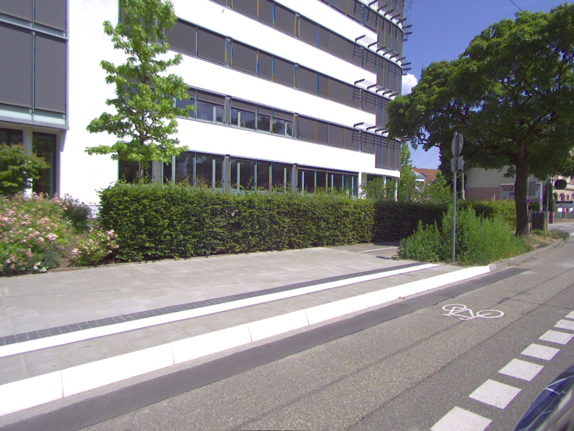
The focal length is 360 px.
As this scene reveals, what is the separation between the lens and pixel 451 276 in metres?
8.12

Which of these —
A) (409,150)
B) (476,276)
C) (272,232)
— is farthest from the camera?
(409,150)

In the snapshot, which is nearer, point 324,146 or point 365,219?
point 365,219

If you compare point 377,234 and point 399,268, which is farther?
point 377,234

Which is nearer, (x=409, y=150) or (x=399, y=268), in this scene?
(x=399, y=268)

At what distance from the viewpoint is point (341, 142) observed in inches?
1014

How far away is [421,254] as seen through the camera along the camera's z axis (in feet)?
33.7

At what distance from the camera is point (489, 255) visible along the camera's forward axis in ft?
32.6

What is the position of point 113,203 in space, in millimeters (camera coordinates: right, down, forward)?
(-3903, -256, 7859)

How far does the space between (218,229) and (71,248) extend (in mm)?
3539

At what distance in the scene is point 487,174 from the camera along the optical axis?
60966 mm

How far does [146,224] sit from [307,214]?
5340 mm

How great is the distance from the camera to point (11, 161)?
9.75m

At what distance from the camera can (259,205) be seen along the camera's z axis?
10.7 metres

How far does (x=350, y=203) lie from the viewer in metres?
13.7

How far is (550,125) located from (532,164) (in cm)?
233

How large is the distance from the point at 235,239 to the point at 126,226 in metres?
3.65

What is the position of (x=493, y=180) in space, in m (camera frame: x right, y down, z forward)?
(33.97, -5.48, 60.28)

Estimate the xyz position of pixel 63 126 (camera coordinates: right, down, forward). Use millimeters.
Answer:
(-8724, -3326, 13459)

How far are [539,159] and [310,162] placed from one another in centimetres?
1208

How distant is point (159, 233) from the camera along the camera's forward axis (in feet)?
28.3

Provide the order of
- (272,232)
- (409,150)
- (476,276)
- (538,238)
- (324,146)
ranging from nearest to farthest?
1. (476,276)
2. (272,232)
3. (538,238)
4. (324,146)
5. (409,150)

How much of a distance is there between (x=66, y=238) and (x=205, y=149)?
11.3m
